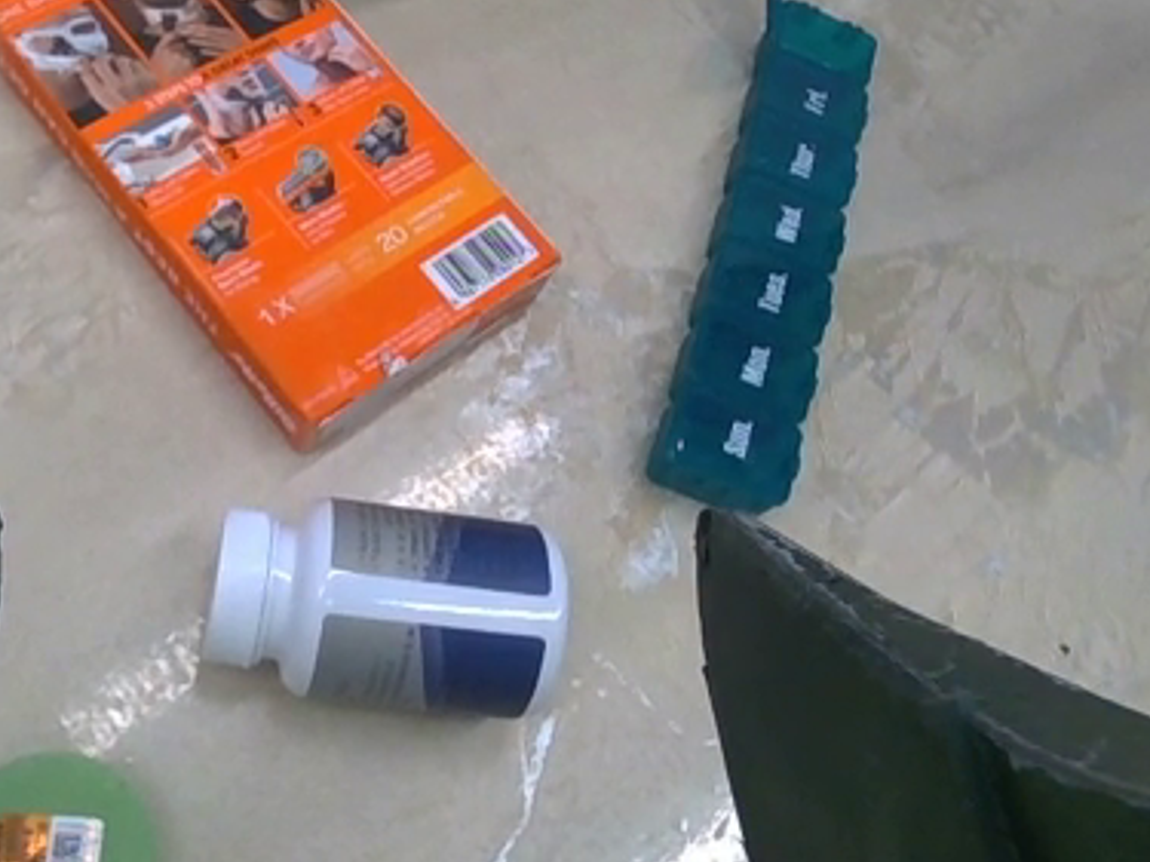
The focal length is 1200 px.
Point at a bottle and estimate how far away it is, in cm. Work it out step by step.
Pixel: (384, 605)
Endpoints: (217, 584), (567, 631)
Size in pixels = √((567 - 217)² + (631 - 584)²) = 353 px
Actual size ≈ 8.6 cm
Depth = focal length · actual size / size in pixels = 1200 · 8.6 / 353 = 29.2 cm
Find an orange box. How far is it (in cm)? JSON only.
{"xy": [283, 176], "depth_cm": 36.3}
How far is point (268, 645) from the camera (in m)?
0.292
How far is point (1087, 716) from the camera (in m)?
0.085
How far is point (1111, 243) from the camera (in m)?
0.456
